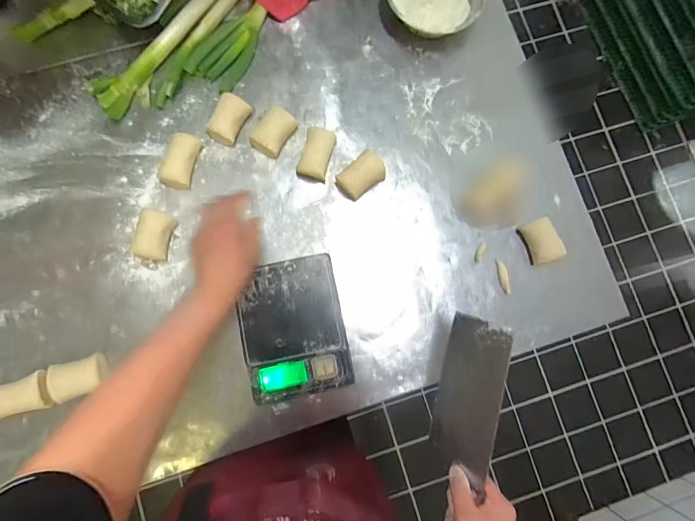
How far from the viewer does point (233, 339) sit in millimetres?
599

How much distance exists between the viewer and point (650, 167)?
1336mm

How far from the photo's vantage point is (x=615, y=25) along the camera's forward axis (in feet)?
4.338

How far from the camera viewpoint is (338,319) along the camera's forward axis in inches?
21.62

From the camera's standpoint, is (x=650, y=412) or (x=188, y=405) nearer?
(x=188, y=405)

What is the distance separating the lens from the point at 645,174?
1340mm

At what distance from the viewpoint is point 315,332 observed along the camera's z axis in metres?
0.540

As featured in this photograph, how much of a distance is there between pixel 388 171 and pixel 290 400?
39.7 cm

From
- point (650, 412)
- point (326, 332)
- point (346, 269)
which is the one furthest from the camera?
point (650, 412)

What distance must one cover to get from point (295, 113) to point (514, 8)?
1.300 meters

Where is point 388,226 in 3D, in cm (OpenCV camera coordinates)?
(6.8, -5.7, 60.9)

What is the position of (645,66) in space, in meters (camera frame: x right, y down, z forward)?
(1.037, -0.675, 1.280)

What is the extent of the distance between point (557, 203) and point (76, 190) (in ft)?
2.574

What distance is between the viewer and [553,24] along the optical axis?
4.569ft

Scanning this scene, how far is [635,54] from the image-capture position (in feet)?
4.251

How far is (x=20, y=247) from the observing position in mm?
572

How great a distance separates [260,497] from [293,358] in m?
0.174

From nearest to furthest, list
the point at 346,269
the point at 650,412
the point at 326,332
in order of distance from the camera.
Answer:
the point at 326,332 → the point at 346,269 → the point at 650,412

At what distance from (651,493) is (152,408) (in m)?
1.627

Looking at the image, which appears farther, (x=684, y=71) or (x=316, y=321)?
(x=684, y=71)

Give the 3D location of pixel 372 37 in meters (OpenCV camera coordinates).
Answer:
(0.043, -0.391, 0.645)

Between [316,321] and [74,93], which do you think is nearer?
[316,321]

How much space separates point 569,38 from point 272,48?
1410 millimetres
